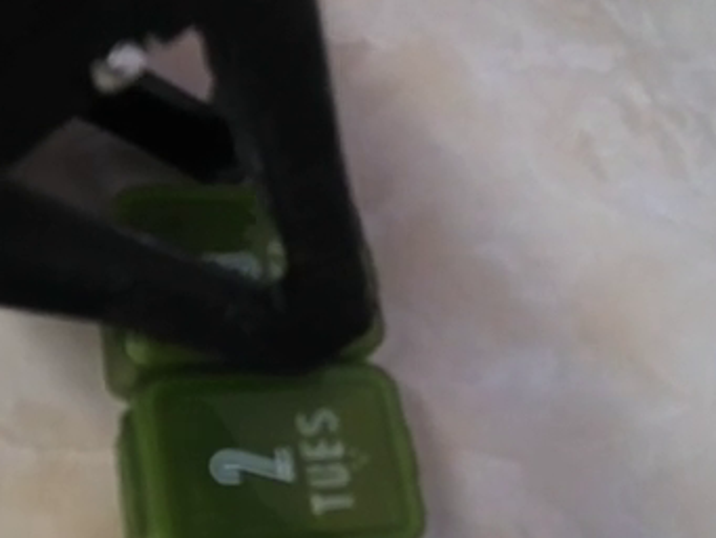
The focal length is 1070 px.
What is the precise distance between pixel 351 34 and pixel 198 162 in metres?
0.052

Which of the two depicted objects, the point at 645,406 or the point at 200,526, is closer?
the point at 200,526

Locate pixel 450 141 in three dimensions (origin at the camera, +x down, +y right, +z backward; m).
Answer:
(-0.025, 0.018, -0.214)

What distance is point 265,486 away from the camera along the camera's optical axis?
142 mm

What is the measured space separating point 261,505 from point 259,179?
0.046 meters

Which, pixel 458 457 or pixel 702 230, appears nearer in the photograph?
pixel 458 457

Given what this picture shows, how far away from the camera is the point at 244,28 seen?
103mm

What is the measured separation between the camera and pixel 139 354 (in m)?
0.145

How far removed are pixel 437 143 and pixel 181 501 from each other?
0.331 ft

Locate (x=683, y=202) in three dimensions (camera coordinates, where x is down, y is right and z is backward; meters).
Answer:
(-0.014, 0.071, -0.230)

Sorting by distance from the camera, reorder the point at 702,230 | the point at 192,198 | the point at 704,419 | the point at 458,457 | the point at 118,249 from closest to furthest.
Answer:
the point at 118,249 < the point at 192,198 < the point at 458,457 < the point at 704,419 < the point at 702,230

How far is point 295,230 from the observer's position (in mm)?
131

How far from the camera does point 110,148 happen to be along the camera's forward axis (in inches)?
7.31

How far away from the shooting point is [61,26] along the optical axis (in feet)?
0.305

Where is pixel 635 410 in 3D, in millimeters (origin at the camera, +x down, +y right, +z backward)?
(27, 53, -201)

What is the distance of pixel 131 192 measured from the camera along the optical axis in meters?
0.155

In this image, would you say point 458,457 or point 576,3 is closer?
point 458,457

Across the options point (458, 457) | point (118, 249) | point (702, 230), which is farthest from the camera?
point (702, 230)

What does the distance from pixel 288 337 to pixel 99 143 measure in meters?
0.063

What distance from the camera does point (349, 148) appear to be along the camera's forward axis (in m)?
0.204

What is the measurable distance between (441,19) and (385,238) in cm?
5.8

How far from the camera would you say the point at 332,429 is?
15.0cm
